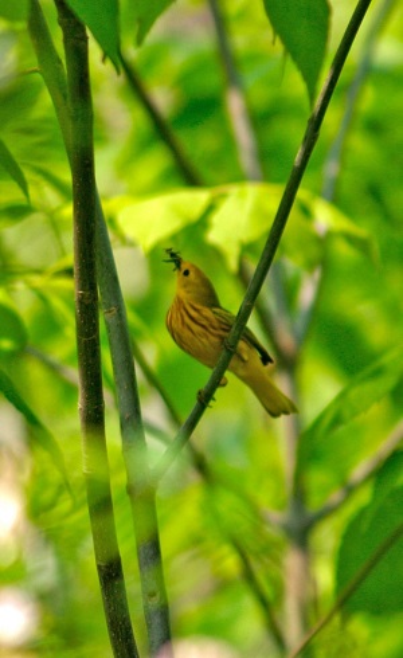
The yellow warbler at <211, 335> has a depth from the camera of 96.8 centimetres.
The Euclidean distance from the yellow warbler at <211, 335> to the thin branch at <133, 451> measures 15.5 centimetres.
The straight-line distance between the sunlit leaf at <161, 215> and the surface at <183, 399> is 40.9 centimetres.
Between the sunlit leaf at <161, 215> and the thin branch at <133, 451>, the one lying at greater depth is the sunlit leaf.
For the surface at <183, 399> versus the surface at <104, 512>, closer to the camera is the surface at <104, 512>.
The camera is separated from the surface at <79, 120> by 70.5 centimetres.
The real-world distance between the surface at <89, 391> and the surface at <104, 512> is approximately 6.4 centimetres.
